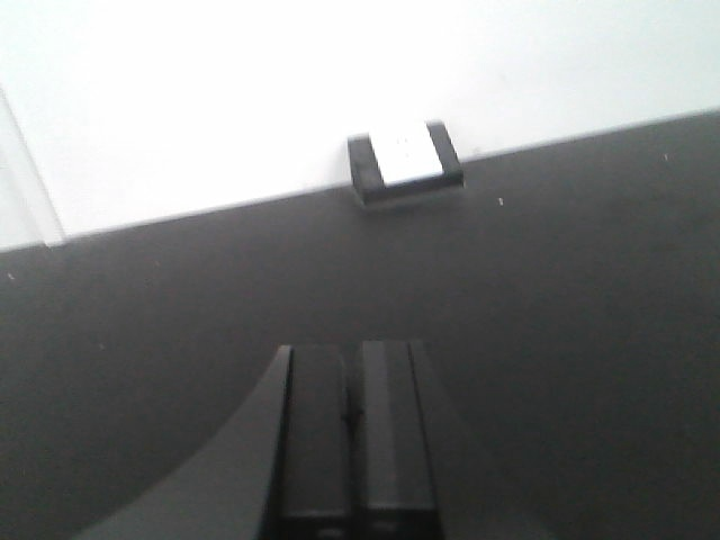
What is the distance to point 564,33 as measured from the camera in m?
0.801

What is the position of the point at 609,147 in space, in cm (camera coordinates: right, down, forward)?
(39.2, -14.9, 83.8)

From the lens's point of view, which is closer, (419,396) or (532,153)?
(419,396)

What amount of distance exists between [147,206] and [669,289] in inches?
26.06

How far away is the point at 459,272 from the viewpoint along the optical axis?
603mm

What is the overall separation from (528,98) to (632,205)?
0.245 metres

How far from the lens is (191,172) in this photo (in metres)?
0.794

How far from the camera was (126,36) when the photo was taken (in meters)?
0.698

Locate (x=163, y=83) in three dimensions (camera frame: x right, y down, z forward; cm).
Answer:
(-24.1, -21.5, 73.2)

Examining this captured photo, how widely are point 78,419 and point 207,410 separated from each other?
114mm

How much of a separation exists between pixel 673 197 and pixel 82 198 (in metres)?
0.777

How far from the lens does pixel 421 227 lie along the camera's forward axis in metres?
0.701

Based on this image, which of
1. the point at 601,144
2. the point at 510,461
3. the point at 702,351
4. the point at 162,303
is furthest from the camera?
the point at 601,144

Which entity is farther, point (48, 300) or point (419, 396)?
point (48, 300)

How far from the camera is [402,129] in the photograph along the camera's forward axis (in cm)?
80.9

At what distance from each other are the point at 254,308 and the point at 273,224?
7.63 inches

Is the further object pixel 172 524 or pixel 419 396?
pixel 419 396

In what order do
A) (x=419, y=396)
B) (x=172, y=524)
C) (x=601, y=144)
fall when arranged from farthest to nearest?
1. (x=601, y=144)
2. (x=419, y=396)
3. (x=172, y=524)

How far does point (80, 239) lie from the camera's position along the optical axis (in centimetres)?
79.2

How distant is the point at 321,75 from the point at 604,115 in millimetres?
455

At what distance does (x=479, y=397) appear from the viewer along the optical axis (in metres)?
0.448

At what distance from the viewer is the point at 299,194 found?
0.836 metres

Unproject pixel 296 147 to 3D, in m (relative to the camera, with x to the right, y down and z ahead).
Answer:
(-0.074, -0.145, 0.807)
